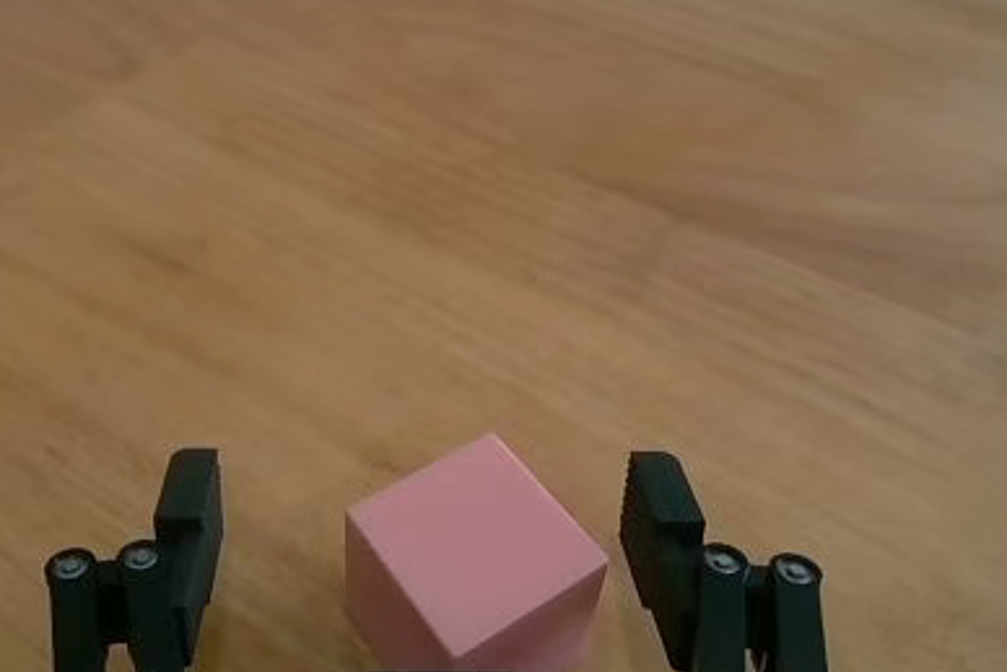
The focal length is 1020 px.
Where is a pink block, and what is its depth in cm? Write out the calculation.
Position in the image: (471, 569)
Endpoints: (345, 547), (607, 561)
Apparent size = sqrt((607 - 345)^2 + (561 - 547)^2) = 262 px
Physical size ≈ 4.1 cm
Depth = focal length * physical size / apparent size = 1020 * 4.1 / 262 = 16.0 cm
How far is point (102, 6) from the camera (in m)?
0.36
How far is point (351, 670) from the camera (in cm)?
17.2
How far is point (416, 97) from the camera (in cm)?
31.0
